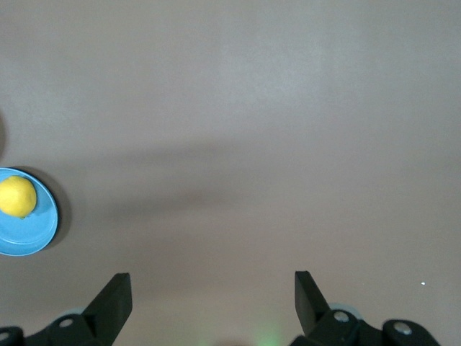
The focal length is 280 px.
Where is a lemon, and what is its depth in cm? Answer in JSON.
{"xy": [16, 195], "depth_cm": 55.1}
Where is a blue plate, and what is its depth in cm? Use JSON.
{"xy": [37, 227], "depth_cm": 61.7}
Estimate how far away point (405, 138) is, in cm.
57.0
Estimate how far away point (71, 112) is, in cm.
56.5
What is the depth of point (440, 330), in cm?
67.8
